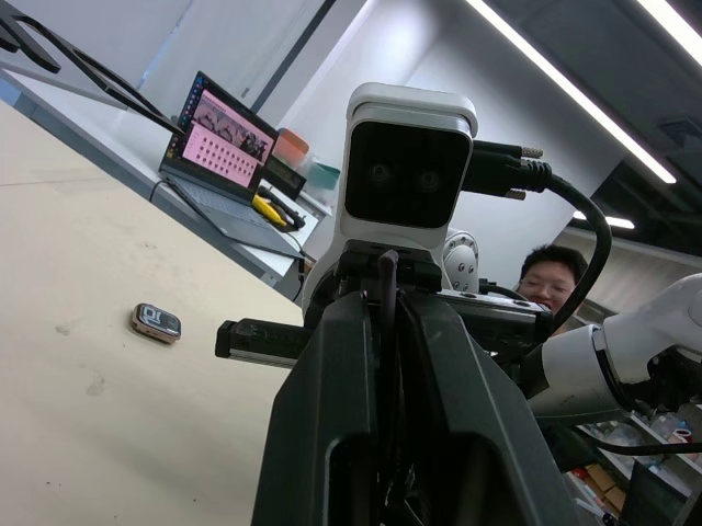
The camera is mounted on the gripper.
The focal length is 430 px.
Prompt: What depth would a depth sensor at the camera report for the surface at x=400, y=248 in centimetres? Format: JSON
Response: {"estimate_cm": 16.6}

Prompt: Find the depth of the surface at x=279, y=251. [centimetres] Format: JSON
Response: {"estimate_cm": 100.7}

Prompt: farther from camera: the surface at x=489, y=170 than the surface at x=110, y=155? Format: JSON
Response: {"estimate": false}

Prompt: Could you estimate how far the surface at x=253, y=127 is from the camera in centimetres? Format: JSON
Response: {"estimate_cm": 105.1}

